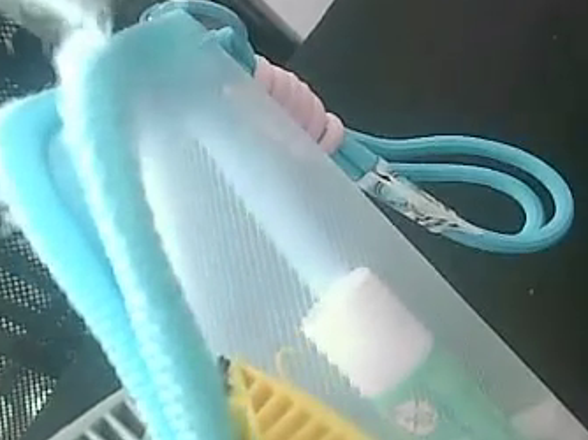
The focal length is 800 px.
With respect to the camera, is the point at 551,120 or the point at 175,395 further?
the point at 551,120

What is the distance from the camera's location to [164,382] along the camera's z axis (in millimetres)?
104

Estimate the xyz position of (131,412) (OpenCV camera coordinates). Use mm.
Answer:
(-23, 27, 111)

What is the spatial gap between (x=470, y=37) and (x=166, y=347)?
23.6cm

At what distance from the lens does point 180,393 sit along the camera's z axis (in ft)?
0.339

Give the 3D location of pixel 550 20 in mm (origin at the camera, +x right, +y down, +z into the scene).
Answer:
(90, -70, 288)

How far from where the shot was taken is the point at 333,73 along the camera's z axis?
1.150 feet

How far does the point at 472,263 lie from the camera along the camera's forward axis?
0.270 metres

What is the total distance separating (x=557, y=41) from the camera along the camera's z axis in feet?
0.926

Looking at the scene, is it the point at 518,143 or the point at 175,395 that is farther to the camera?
the point at 518,143

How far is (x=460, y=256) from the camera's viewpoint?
274 millimetres

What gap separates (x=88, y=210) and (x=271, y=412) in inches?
1.48

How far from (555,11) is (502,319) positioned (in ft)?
0.372

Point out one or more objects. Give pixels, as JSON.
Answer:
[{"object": "pouch", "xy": [261, 256]}, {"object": "white-capped tube", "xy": [435, 395]}, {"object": "pink bead", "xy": [303, 102]}]

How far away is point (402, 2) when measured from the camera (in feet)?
1.116

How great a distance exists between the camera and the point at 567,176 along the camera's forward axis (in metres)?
0.259

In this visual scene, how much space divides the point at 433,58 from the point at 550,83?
5.3 centimetres
